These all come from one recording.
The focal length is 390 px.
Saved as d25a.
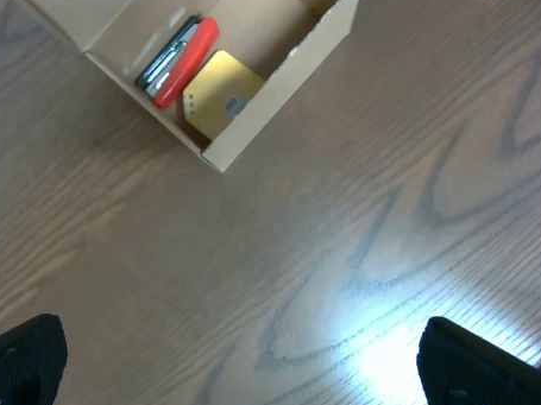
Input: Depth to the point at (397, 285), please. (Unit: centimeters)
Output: about 38 centimetres
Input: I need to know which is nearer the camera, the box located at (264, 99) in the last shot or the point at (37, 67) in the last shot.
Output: the box located at (264, 99) in the last shot
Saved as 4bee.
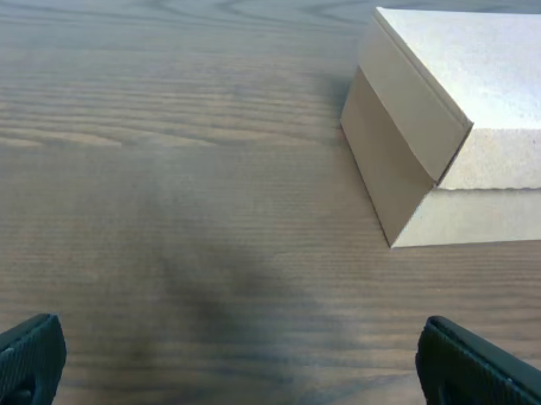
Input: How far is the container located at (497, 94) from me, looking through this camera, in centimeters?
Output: about 21 centimetres
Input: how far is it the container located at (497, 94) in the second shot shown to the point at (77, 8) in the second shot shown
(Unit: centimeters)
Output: about 44 centimetres
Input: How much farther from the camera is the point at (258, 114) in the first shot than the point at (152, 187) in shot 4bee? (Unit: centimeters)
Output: 6 centimetres
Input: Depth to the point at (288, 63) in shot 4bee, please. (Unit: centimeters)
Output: about 40 centimetres
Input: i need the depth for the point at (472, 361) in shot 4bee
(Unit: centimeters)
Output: about 8 centimetres
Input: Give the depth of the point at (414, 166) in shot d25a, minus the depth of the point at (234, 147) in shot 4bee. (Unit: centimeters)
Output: 7 centimetres
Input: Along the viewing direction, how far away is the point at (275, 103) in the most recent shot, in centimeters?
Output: about 35 centimetres
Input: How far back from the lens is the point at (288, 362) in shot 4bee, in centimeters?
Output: about 21 centimetres
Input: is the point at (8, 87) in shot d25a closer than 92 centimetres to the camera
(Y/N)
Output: Y
